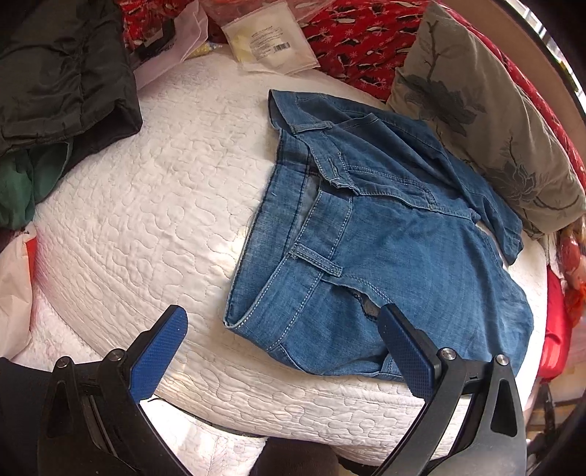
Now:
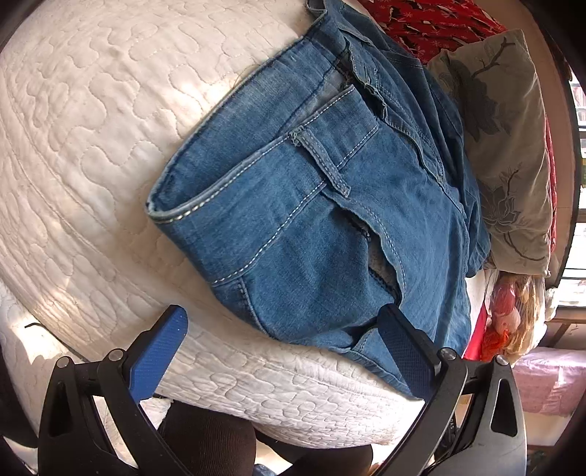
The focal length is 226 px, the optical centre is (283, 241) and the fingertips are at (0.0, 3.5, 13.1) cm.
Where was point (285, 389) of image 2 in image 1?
[341, 410]
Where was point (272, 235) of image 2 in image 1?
[292, 318]
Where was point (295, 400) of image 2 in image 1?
[354, 418]
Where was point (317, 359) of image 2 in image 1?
[358, 384]
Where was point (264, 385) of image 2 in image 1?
[324, 409]
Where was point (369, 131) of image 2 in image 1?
[344, 218]
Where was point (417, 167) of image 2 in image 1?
[401, 215]
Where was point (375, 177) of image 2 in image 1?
[363, 246]
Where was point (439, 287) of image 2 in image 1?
[468, 296]
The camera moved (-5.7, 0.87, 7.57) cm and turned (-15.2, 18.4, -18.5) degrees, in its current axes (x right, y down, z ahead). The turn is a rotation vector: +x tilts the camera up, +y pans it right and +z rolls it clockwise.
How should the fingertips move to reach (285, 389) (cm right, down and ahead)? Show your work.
Match in image 1: (341, 410)
Lens distortion: large, but it mostly cancels out here
Without the rotation = (341, 410) rotated by (15.2, -18.4, 18.5) degrees = (225, 329)
Disparity in x = 225 - 285 = -60 px
Pixels from centre = 225 - 283 = -58 px
Depth = (focal length × move right - pixels from centre × move ahead) / disparity = (226 × (-5.7) - (-58) × 7.57) / (-60) = (-1288.2 - (-439.06)) / (-60) = -849.14 / (-60) = 14.2 cm
Right of the camera ≈ 0.1 cm
Down from the camera ≈ 11.0 cm
From the fingertips = (right, down, depth) - fingertips = (0.1, 11.0, 14.2) - (0.0, 3.5, 13.1) = (0.1, 7.5, 1.1) cm
Between the fingers? no
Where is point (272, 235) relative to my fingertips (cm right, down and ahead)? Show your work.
Match in image 1: (292, 318)
Lens distortion: small
Without the rotation = (292, 318) rotated by (15.2, -18.4, 18.5) degrees = (204, 245)
Disparity in x = 204 - 272 = -68 px
Pixels from centre = 204 - 283 = -79 px
Depth = (focal length × move right - pixels from centre × move ahead) / disparity = (226 × (-5.7) - (-79) × 7.57) / (-68) = (-1288.2 - (-598.03)) / (-68) = -690.17 / (-68) = 10.1 cm
Right of the camera = (x - centre x) × depth / focal length = (272 - 283) × 10.1 / 226 = -0.5 cm
Down from the camera = (y - centre y) × depth / focal length = (235 - 241) × 10.1 / 226 = -0.3 cm
From the fingertips = (right, down, depth) - fingertips = (-0.5, -0.3, 10.1) - (0.0, 3.5, 13.1) = (-0.5, -3.8, -3.0) cm
Between the fingers? no
